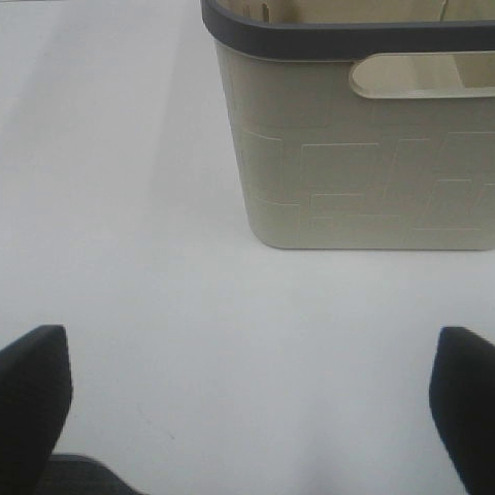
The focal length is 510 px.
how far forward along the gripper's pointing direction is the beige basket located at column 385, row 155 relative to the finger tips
15 cm
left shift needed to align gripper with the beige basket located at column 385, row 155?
nope
